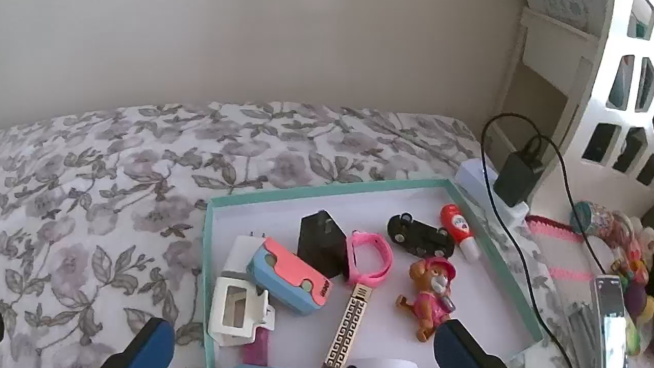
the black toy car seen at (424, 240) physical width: 0.03 m
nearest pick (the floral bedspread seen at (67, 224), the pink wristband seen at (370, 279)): The pink wristband
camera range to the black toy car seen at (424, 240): 0.30 m
